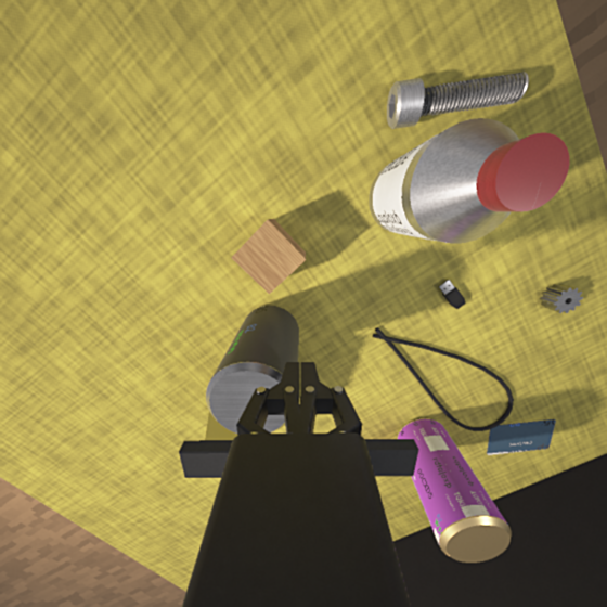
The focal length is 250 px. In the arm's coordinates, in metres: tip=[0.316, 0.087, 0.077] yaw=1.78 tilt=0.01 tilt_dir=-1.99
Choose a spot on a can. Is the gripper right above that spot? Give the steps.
Can: at (254, 364)
Spot straight below the gripper: (302, 303)
Error right in the picture ≈ -0.032 m
Error up in the picture ≈ -0.001 m
Picture right, in the arm's axes = (cos(yaw), sin(yaw)) = (cos(1.78), sin(1.78)) = (-0.208, 0.978)
Picture up, in the arm's axes = (-sin(yaw), cos(yaw)) = (-0.978, -0.208)
Move = error right × picture right + error up × picture up = -0.032 × (-0.208, 0.978) + (-0.001) × (-0.978, -0.208) = (0.008, -0.031) m
Target = tip + move = (0.316, 0.087) + (0.008, -0.031) = (0.324, 0.056) m
Distance to move = √(0.008² + (-0.031)²) = 0.032 m
Lined up (within 0.02 m)? 0.032 ≥ 0.02, so no
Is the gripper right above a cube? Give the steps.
Cube: at (270, 256)
Spot straight below the gripper: (302, 303)
Error right in the picture ≈ -0.027 m
Error up in the picture ≈ 0.061 m
Picture right, in the arm's axes = (cos(yaw), sin(yaw)) = (cos(1.78), sin(1.78)) = (-0.208, 0.978)
Picture up, in the arm's axes = (-sin(yaw), cos(yaw)) = (-0.978, -0.208)
Move = error right × picture right + error up × picture up = -0.027 × (-0.208, 0.978) + 0.061 × (-0.978, -0.208) = (-0.054, -0.039) m
Target = tip + move = (0.316, 0.087) + (-0.054, -0.039) = (0.262, 0.048) m
Distance to move = √((-0.054)² + (-0.039)²) = 0.067 m
Lined up (within 0.02 m)? 0.067 ≥ 0.02, so no
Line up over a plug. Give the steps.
Plug: at (452, 294)
Spot straight below the gripper: (302, 303)
Error right in the picture ≈ 0.163 m
Error up in the picture ≈ 0.012 m
Picture right, in the arm's axes = (cos(yaw), sin(yaw)) = (cos(1.78), sin(1.78)) = (-0.208, 0.978)
Picture up, in the arm's axes = (-sin(yaw), cos(yaw)) = (-0.978, -0.208)
Move = error right × picture right + error up × picture up = 0.163 × (-0.208, 0.978) + 0.012 × (-0.978, -0.208) = (-0.046, 0.157) m
Target = tip + move = (0.316, 0.087) + (-0.046, 0.157) = (0.270, 0.244) m
Distance to move = √((-0.046)² + 0.157²) = 0.164 m
Lined up already (within 0.02 m)? 0.164 ≥ 0.02, so no
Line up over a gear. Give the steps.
Gear: at (560, 298)
Spot straight below the gripper: (302, 303)
Error right in the picture ≈ 0.271 m
Error up in the picture ≈ 0.010 m
Picture right, in the arm's axes = (cos(yaw), sin(yaw)) = (cos(1.78), sin(1.78)) = (-0.208, 0.978)
Picture up, in the arm's axes = (-sin(yaw), cos(yaw)) = (-0.978, -0.208)
Move = error right × picture right + error up × picture up = 0.271 × (-0.208, 0.978) + 0.010 × (-0.978, -0.208) = (-0.066, 0.263) m
Target = tip + move = (0.316, 0.087) + (-0.066, 0.263) = (0.250, 0.350) m
Distance to move = √((-0.066)² + 0.263²) = 0.271 m
Lined up already (within 0.02 m)? 0.271 ≥ 0.02, so no
